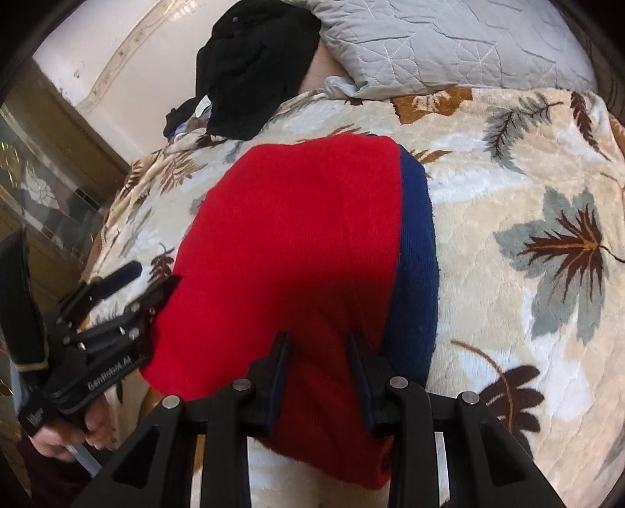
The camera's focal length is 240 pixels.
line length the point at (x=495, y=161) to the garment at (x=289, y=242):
214 millimeters
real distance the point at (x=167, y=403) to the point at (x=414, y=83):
391 millimeters
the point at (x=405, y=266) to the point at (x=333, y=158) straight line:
97 millimeters
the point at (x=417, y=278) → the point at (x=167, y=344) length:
156 millimeters
